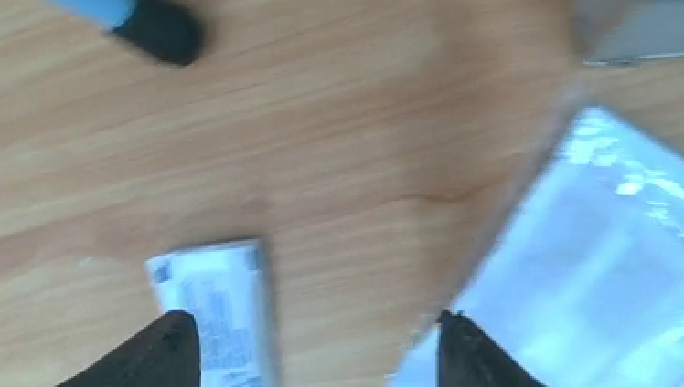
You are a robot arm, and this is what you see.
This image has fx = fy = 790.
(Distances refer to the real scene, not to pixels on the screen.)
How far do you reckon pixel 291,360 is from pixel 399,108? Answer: 86 mm
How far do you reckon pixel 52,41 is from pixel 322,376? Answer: 140 mm
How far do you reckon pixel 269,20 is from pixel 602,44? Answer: 99 mm
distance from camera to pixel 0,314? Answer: 269 mm
